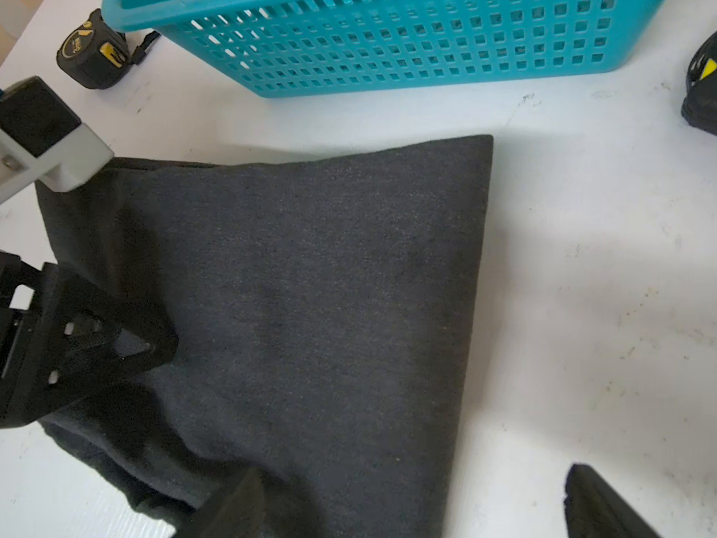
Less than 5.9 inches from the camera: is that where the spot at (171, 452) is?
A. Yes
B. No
B.
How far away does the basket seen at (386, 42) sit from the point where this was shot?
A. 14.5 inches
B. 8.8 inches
B.
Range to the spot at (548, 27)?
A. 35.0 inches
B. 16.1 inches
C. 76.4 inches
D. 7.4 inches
D.
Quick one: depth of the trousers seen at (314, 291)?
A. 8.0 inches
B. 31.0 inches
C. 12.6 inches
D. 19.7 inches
A.
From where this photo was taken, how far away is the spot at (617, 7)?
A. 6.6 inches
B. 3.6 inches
A.
